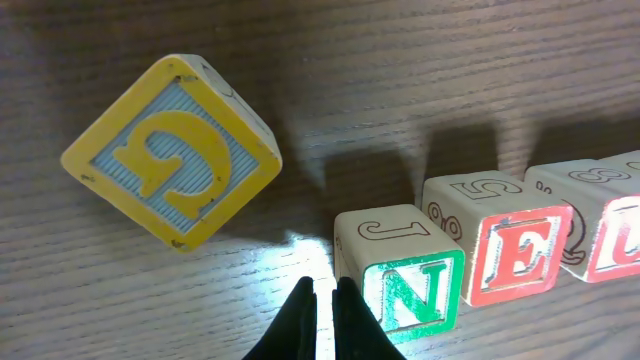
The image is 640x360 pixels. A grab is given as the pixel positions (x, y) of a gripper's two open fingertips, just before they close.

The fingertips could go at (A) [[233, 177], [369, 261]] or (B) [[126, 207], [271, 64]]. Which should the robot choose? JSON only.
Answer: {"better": "B", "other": "finger_hits_object"}

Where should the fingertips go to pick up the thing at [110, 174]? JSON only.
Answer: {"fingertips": [[72, 47], [271, 222]]}

